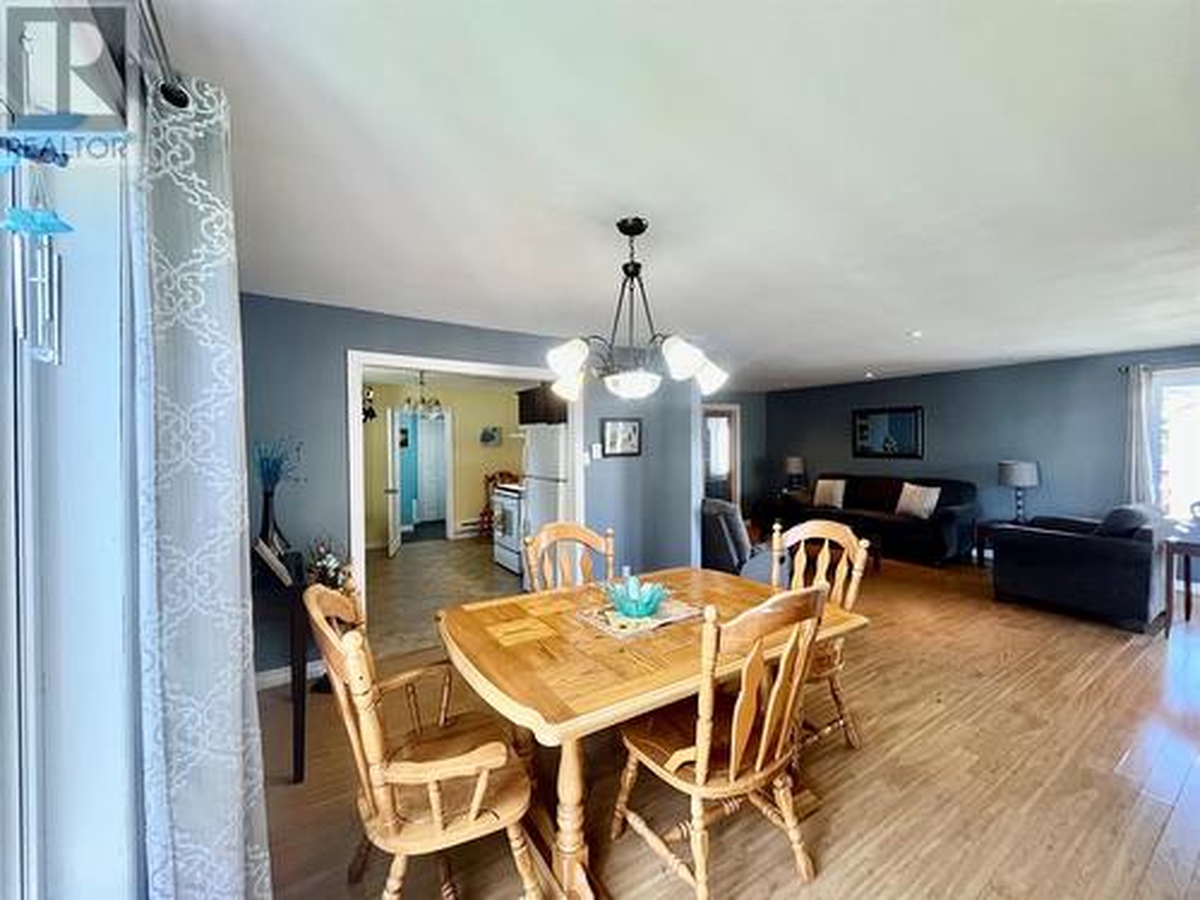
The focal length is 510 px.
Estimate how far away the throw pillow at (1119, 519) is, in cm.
363.3
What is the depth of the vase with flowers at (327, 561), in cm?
276.2
